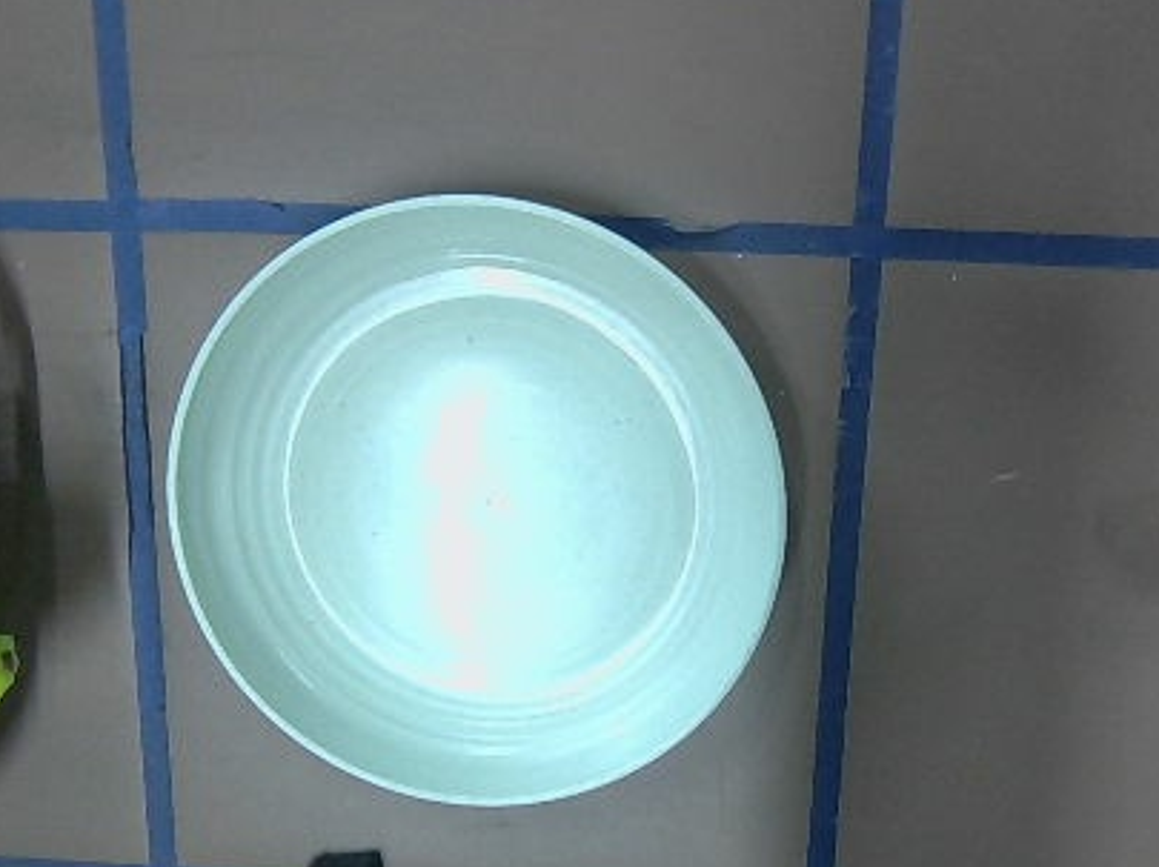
Determine whether the plate is narrower than 8 centimetres. Answer: No
Along the viewing direction, how far away is the plate (centimetres)? Just the number. Answer: 43.5
